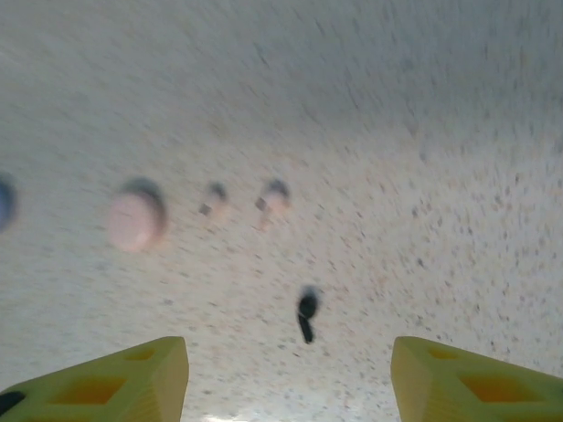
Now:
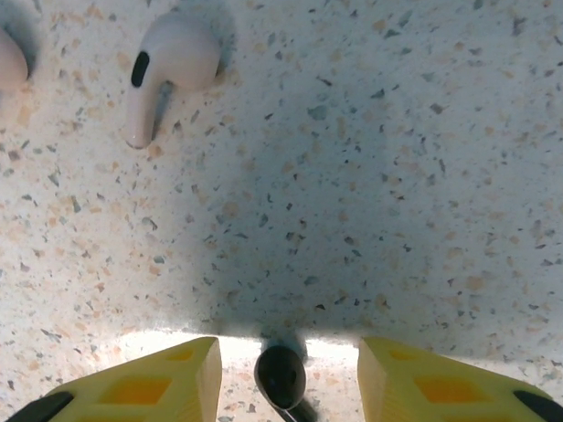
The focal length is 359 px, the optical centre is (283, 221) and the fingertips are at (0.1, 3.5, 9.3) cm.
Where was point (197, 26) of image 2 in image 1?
[278, 190]
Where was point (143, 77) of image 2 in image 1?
[263, 207]
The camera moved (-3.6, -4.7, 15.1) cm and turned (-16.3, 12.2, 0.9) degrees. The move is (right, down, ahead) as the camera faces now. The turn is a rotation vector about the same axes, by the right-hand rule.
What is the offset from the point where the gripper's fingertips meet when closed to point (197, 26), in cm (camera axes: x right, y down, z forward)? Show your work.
Same point in image 1: (278, 190)
Lens distortion: small
Corrected for the turn = (278, 190) rotated by (16.3, -12.2, -0.9) degrees = (195, 79)
Shift in y = 79 - 26 = 53 px
Pixels from centre = 79 - 221 = -142 px
Depth = (focal length * move down - pixels from centre * move ahead) / shift = (359 * (-4.7) - (-142) * 15.1) / 53 = (-1687.3 - (-2144.2)) / 53 = 456.9 / 53 = 8.6 cm
Right of the camera = (x - centre x) * depth / focal length = (197 - 283) * 8.6 / 359 = -2.1 cm
Down from the camera = (y - centre y) * depth / focal length = (26 - 221) * 8.6 / 359 = -4.7 cm
From the fingertips = (right, down, depth) - fingertips = (-2.1, -4.7, 8.6) - (0.1, 3.5, 9.3) = (-2.2, -8.2, -0.7) cm
Would closing now pinch that exact spot? no
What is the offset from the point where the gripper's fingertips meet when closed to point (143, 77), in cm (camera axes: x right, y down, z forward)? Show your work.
Same point in image 1: (263, 207)
Lens distortion: small, but there's too little parallax to triangulate reliably
Depth ~ 7.5 cm
Right of the camera = (x - centre x) * depth / focal length = (143 - 283) * 7.5 / 359 = -2.9 cm
Down from the camera = (y - centre y) * depth / focal length = (77 - 221) * 7.5 / 359 = -3.0 cm
From the fingertips = (right, down, depth) - fingertips = (-2.9, -3.0, 7.5) - (0.1, 3.5, 9.3) = (-3.0, -6.5, -1.8) cm
Would closing now pinch that exact spot? no
